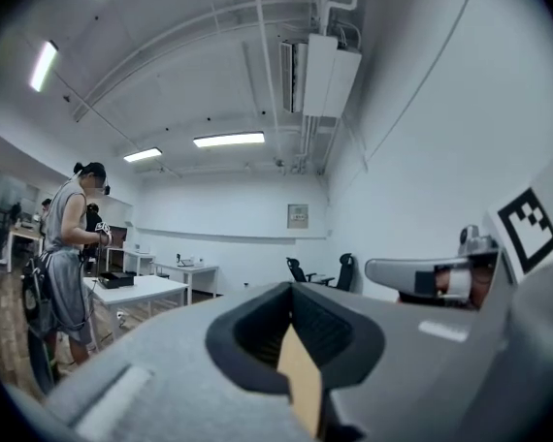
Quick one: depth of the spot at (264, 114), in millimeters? 2065 millimeters
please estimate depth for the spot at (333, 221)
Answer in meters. 2.641 meters
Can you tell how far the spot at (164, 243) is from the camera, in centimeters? 333.6 centimeters
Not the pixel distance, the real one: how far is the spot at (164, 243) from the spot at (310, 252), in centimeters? 363.8 centimeters
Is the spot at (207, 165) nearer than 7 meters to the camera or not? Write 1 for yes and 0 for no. 1
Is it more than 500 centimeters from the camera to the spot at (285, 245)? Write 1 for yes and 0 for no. 0
